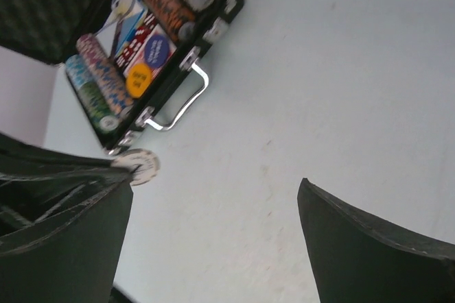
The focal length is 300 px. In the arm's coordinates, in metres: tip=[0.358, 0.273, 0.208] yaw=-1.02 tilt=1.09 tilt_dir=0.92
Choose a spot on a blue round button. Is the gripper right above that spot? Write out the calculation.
Blue round button: pixel (156, 53)
Going straight down, the gripper lands at: (319, 183)
Gap right in the picture ~ -0.204 m
Gap up in the picture ~ 0.177 m
Picture right, in the arm's axes = (cos(yaw), sin(yaw)) = (cos(-1.02), sin(-1.02)) = (0.523, -0.852)
Picture up, in the arm's axes = (-sin(yaw), cos(yaw)) = (0.852, 0.523)
Move = gap right * picture right + gap up * picture up = -0.204 * (0.523, -0.852) + 0.177 * (0.852, 0.523) = (0.044, 0.266) m
Goal = tip + move = (0.358, 0.273) + (0.044, 0.266) = (0.402, 0.539) m
Length of the move = sqrt(0.044**2 + 0.266**2) = 0.270 m
Lined up (within 0.02 m)? 0.270 >= 0.02, so no
